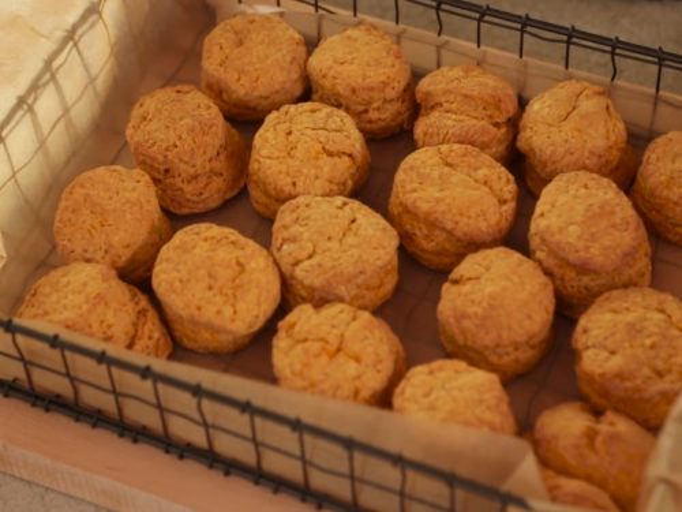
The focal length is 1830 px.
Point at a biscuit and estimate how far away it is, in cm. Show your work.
Pixel: (97, 307)
Opposite edges: (34, 284), (169, 339)
Size in pixels = sqrt((169 - 34)^2 + (339 - 284)^2) = 146 px
Actual size ≈ 6.2 cm
Distance = focal length * actual size / size in pixels = 1830 * 6.2 / 146 = 77.7 cm
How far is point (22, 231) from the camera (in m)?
0.844
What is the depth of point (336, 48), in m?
0.865
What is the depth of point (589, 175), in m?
0.803
